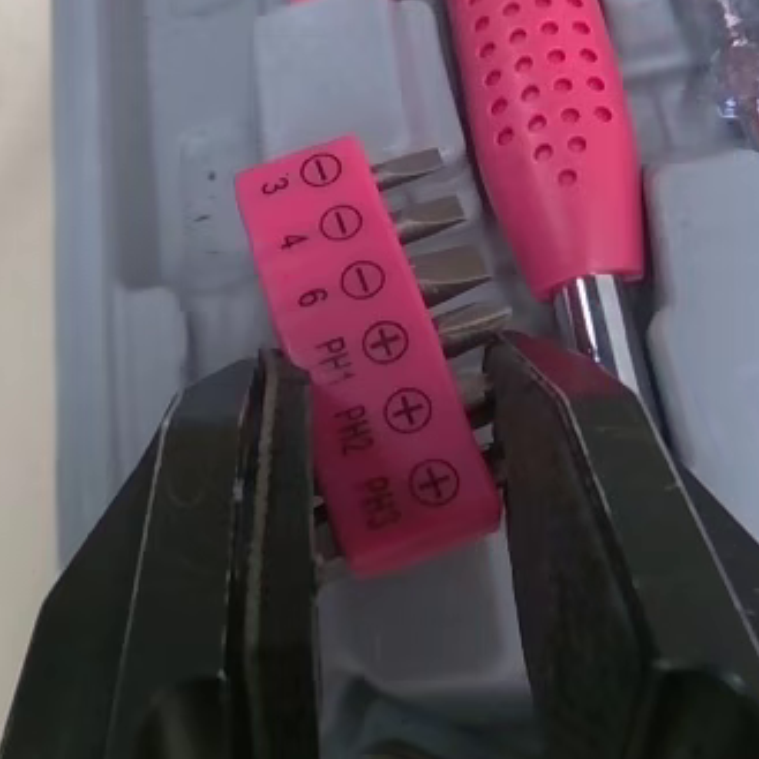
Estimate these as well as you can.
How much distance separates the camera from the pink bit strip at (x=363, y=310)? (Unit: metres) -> 0.100m
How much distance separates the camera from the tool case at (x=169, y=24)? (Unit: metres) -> 0.159m
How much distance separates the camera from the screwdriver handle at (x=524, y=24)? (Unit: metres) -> 0.126m
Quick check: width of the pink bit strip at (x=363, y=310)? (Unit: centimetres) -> 1.5cm
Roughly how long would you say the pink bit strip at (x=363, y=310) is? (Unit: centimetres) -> 4.8cm
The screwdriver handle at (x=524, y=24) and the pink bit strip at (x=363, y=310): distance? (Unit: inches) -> 2.1in
